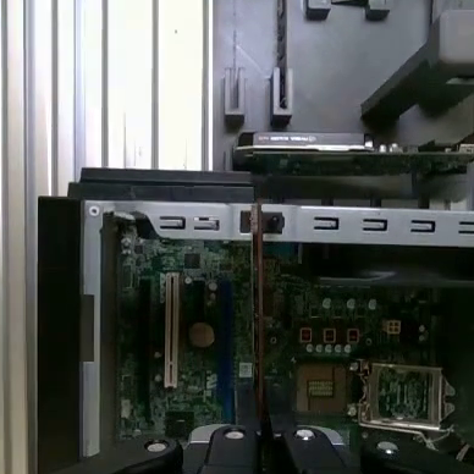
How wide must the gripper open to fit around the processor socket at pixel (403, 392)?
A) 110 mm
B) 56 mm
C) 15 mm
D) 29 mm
B)
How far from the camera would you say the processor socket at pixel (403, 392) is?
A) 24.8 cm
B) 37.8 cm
B)
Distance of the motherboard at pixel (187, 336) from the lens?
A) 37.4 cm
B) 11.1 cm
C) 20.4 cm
A)
